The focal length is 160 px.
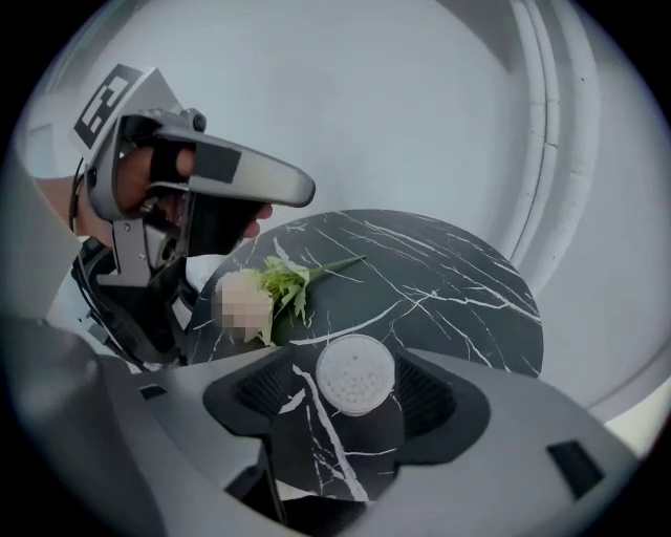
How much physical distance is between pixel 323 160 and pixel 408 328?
684 mm

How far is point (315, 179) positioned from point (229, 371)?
2.394ft

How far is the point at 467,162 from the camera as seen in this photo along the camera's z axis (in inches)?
22.04

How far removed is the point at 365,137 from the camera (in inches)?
21.16

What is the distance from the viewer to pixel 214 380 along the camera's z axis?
0.051m

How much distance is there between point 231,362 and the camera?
7.1 centimetres

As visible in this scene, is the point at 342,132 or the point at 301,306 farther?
the point at 342,132

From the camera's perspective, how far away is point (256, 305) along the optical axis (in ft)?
0.646

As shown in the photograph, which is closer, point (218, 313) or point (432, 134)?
point (218, 313)

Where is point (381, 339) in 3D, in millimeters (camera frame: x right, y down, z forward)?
(61, 98, 207)

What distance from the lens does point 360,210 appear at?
0.717m

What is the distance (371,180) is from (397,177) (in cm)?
12.3

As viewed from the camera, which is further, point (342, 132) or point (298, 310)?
point (342, 132)

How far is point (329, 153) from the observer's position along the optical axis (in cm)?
57.6

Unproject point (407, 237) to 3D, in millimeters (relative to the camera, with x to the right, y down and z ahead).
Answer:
(213, -98, 456)

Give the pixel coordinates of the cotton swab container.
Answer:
(356, 371)

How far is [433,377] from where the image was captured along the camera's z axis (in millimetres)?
61

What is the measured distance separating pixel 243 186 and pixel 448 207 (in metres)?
0.935
